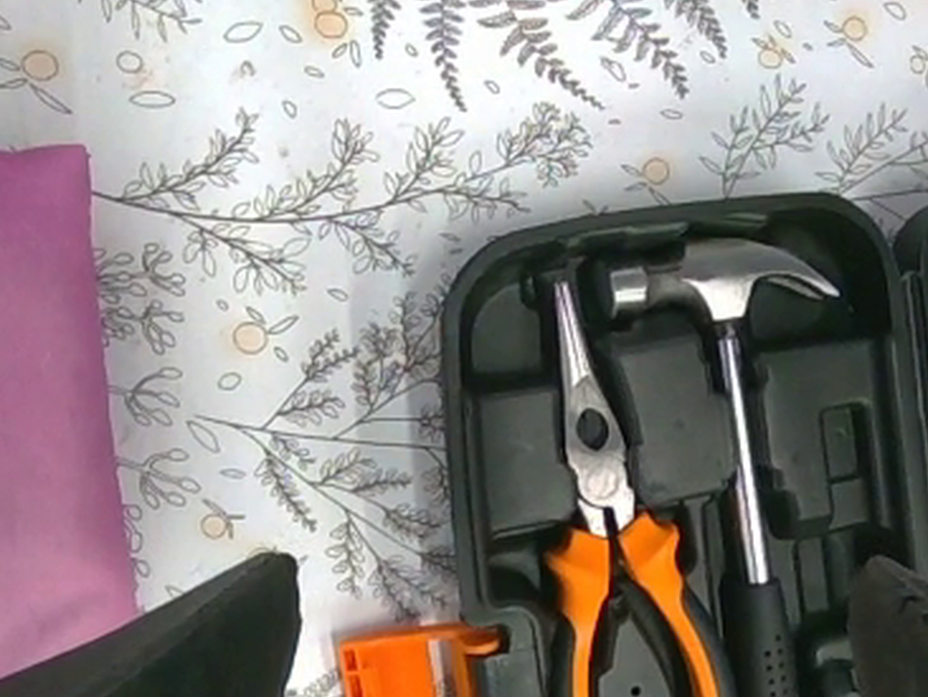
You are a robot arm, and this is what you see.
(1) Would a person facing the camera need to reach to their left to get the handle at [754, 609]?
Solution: Yes.
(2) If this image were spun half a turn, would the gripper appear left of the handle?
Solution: No.
